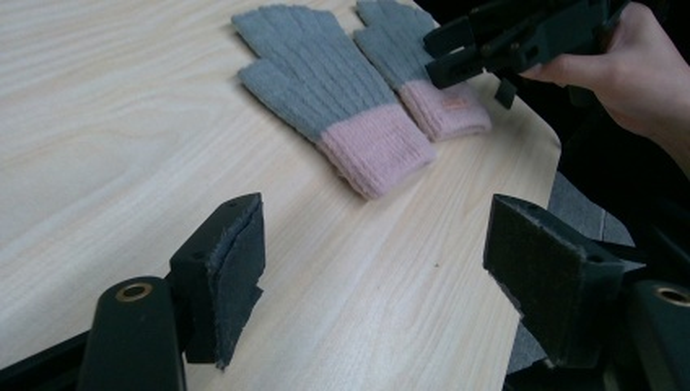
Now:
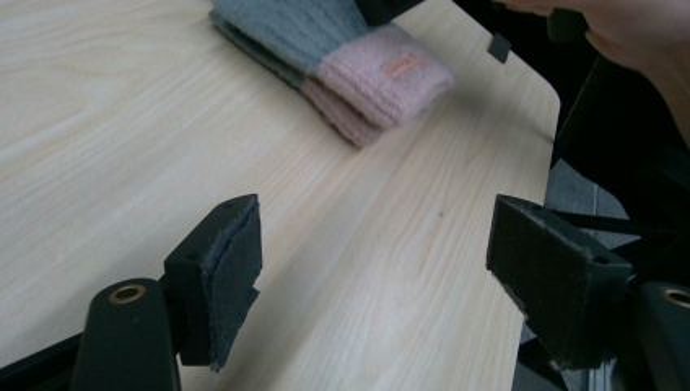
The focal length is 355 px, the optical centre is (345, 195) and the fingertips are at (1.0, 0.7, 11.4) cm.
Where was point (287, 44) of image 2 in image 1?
[296, 115]
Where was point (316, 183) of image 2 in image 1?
[323, 237]
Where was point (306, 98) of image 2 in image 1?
[321, 153]
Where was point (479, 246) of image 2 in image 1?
[470, 296]
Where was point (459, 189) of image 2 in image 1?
[455, 241]
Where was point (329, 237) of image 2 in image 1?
[333, 288]
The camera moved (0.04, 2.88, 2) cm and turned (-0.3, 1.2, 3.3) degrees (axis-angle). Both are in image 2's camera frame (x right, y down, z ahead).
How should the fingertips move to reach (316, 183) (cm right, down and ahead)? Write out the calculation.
Match in image 1: (323, 237)
Lens distortion: small
Without the rotation = (323, 237) rotated by (0.3, -1.2, -3.3) degrees = (318, 237)
Shift in y = 237 - 183 = 54 px
Pixels from centre = 237 - 195 = 42 px
Depth = (focal length × move down - pixels from centre × move ahead) / shift = (355 × 2.88 - 42 × 2) / 54 = (1022.4 - 84) / 54 = 938.4 / 54 = 17.4 cm
Right of the camera = (x - centre x) × depth / focal length = (316 - 345) × 17.4 / 355 = -1.4 cm
Down from the camera = (y - centre y) × depth / focal length = (183 - 195) × 17.4 / 355 = -0.6 cm
From the fingertips = (right, down, depth) - fingertips = (-1.4, -0.6, 17.4) - (1.0, 0.7, 11.4) = (-2.4, -1.3, 6.0) cm
Between the fingers? no
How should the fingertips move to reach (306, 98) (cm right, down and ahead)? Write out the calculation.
Match in image 1: (321, 153)
Lens distortion: small
Without the rotation = (321, 153) rotated by (0.3, -1.2, -3.3) degrees = (311, 153)
Shift in y = 153 - 98 = 55 px
Pixels from centre = 153 - 195 = -42 px
Depth = (focal length × move down - pixels from centre × move ahead) / shift = (355 × 2.88 - (-42) × 2) / 55 = (1022.4 - (-84)) / 55 = 1106.4 / 55 = 20.1 cm
Right of the camera = (x - centre x) × depth / focal length = (306 - 345) × 20.1 / 355 = -2.2 cm
Down from the camera = (y - centre y) × depth / focal length = (98 - 195) × 20.1 / 355 = -5.5 cm
From the fingertips = (right, down, depth) - fingertips = (-2.2, -5.5, 20.1) - (1.0, 0.7, 11.4) = (-3.2, -6.2, 8.7) cm
Between the fingers? no
